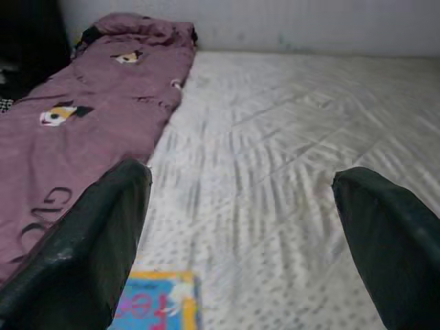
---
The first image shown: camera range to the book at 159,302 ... 13.9 inches.
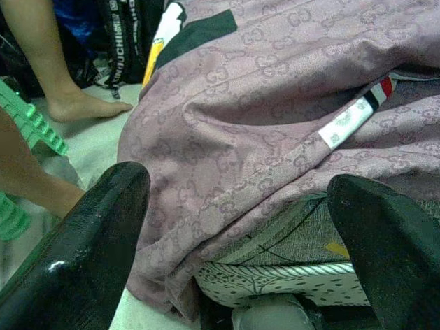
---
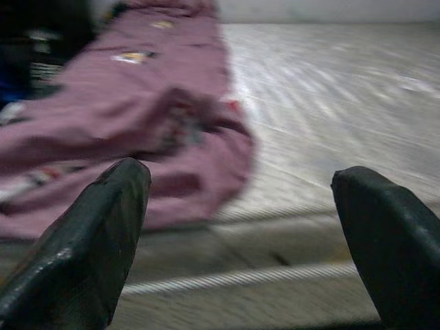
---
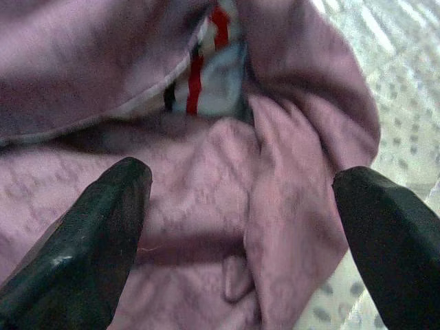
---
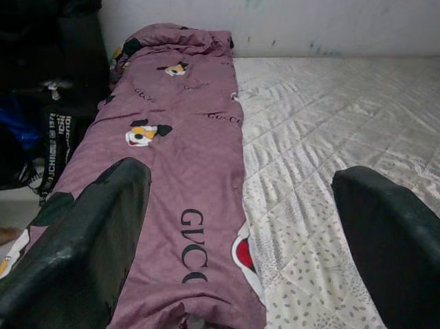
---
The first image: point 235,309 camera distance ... 14.1 inches.
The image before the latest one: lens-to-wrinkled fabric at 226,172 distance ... 4.5 inches.
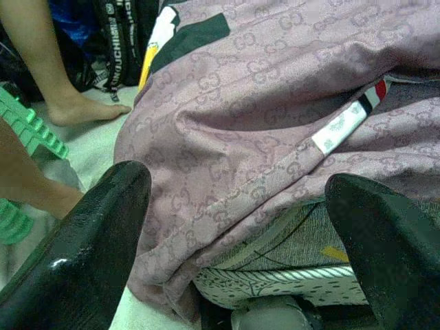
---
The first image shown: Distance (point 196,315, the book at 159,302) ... 1.9 inches.
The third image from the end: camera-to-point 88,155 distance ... 4.6 inches.
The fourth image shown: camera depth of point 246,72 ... 5.4 inches.
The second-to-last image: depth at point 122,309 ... 13.6 inches.
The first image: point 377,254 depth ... 3.0 inches.
